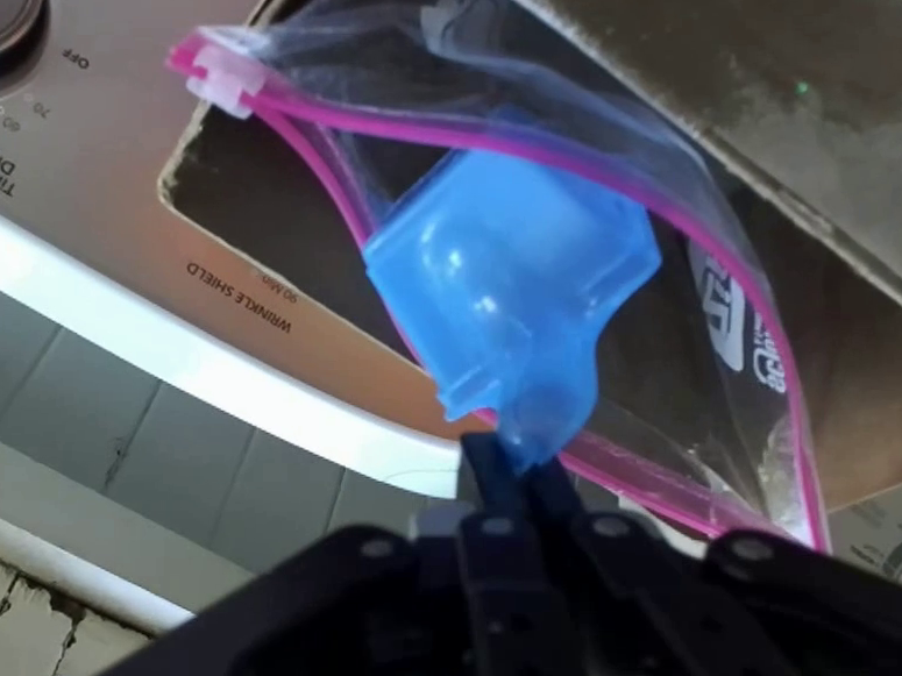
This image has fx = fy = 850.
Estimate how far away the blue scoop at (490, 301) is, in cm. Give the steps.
Actual size ≈ 4.7 cm
Opposite edges: (443, 404), (553, 168)
Size in pixels = √((553 − 443)² + (404 − 168)²) = 260 px
Distance from the camera = focal length × actual size ÷ size in pixels = 850 × 4.7 ÷ 260 = 15.4 cm
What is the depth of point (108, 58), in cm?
34.4
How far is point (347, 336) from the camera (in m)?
0.374
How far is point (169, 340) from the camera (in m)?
0.362
